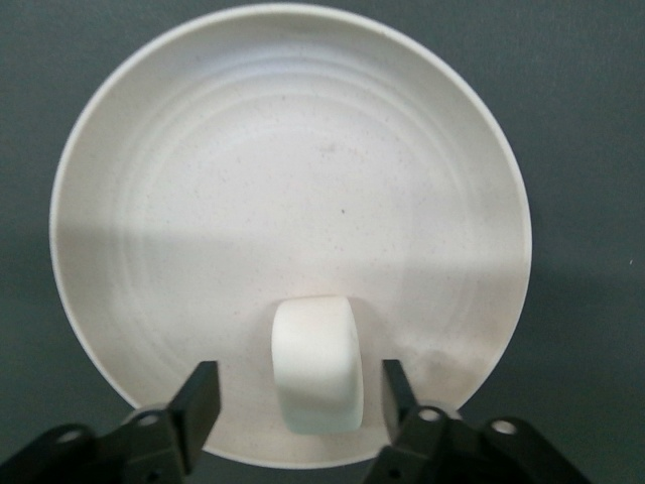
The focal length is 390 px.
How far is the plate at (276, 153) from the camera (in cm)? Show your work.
Real size ≈ 19.6 cm
Edges: (86, 349), (492, 116)
Size in pixels = √((492 - 86)² + (349 - 116)²) = 468 px
Depth = focal length · real size / size in pixels = 390 · 19.6 / 468 = 16.3 cm
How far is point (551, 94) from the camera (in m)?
0.168
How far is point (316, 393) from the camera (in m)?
0.161
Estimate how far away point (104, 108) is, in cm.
15.5
